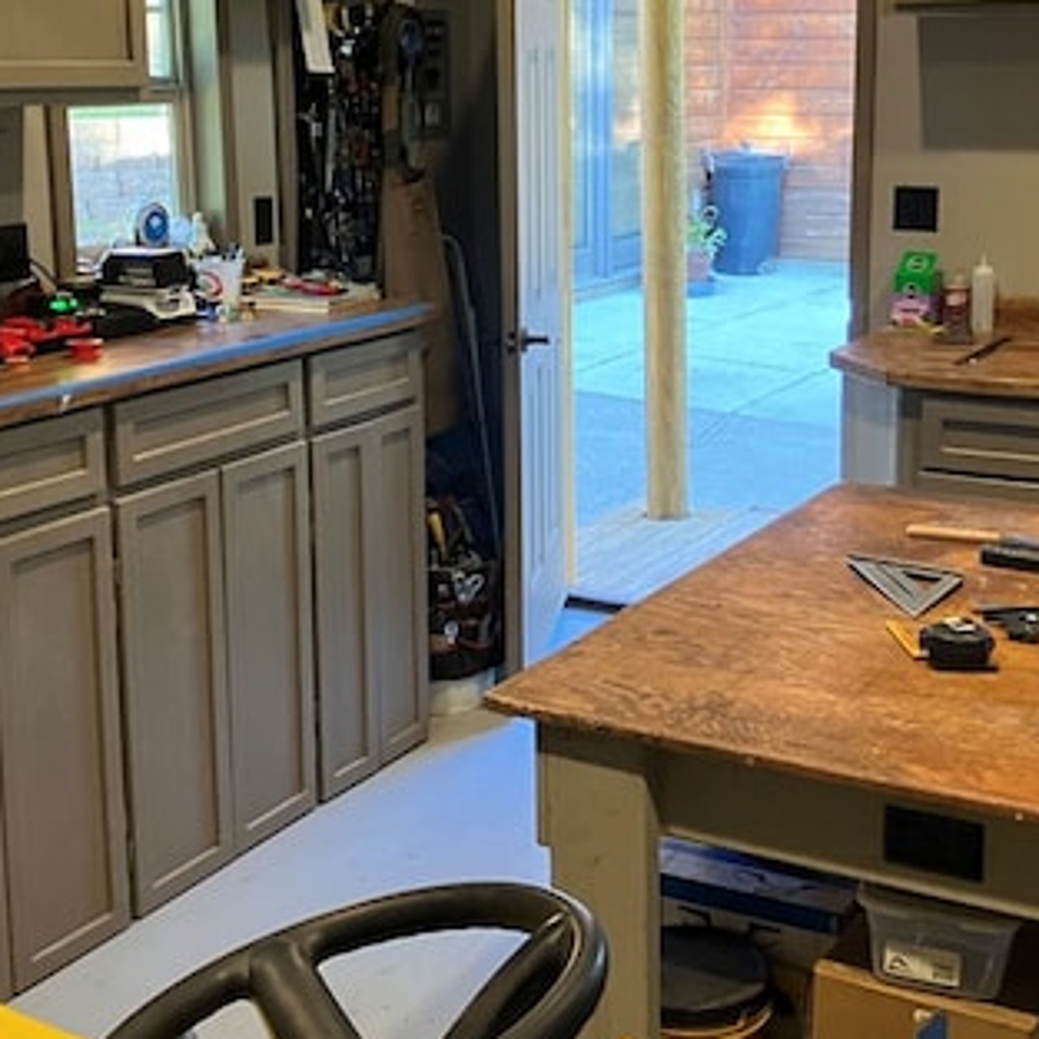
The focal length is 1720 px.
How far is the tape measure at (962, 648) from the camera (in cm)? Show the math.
Endpoints: (920, 644), (996, 644)
Physical span: about 8.6 cm
Apparent span = 996 - 920 = 76 px
Depth = focal length * physical span / apparent span = 1720 * 8.6 / 76 = 194.6 cm
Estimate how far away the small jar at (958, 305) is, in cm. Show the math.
Endpoints: (956, 276), (957, 342)
Physical span: about 15.4 cm
Apparent span = sqrt((957 - 956)^2 + (342 - 276)^2) = 66 px
Depth = focal length * physical span / apparent span = 1720 * 15.4 / 66 = 401.3 cm
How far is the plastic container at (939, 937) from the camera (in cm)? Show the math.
Endpoints: (858, 900), (1016, 937)
Physical span: about 18.7 cm
Apparent span = sqrt((1016 - 858)^2 + (937 - 900)^2) = 162 px
Depth = focal length * physical span / apparent span = 1720 * 18.7 / 162 = 198.5 cm
